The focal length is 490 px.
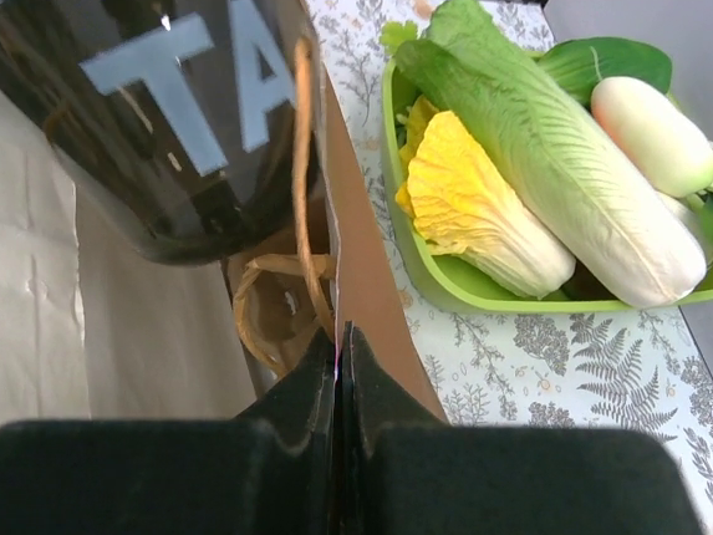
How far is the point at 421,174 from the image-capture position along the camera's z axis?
35.4 cm

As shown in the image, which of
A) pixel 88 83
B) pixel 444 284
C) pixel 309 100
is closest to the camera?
pixel 88 83

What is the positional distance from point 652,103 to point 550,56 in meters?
0.110

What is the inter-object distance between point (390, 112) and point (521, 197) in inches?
5.32

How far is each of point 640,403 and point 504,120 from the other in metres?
0.308

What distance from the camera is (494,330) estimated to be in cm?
46.4

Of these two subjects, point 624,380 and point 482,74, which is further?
point 624,380

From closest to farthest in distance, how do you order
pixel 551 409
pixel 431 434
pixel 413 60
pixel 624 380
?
1. pixel 431 434
2. pixel 413 60
3. pixel 551 409
4. pixel 624 380

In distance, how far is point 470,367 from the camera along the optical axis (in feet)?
1.453

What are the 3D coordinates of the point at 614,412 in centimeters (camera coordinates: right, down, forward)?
(24.4, 13.7, 46.3)

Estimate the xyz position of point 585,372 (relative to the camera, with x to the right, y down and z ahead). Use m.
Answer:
(0.221, 0.102, 0.473)

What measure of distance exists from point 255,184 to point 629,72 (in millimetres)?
475

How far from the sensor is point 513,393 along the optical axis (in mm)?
444

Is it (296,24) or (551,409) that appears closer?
(296,24)

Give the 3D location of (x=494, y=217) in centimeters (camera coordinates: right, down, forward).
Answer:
(11.0, -4.0, 39.4)

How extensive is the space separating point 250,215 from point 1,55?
2.46 inches

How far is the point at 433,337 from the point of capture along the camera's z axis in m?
0.445

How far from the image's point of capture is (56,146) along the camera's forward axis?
114 mm

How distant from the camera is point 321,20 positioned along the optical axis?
571 mm

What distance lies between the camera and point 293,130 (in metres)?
0.130

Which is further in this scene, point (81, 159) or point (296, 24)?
point (296, 24)

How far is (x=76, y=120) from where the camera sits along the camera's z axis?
0.350 ft

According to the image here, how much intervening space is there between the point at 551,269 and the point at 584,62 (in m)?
0.213
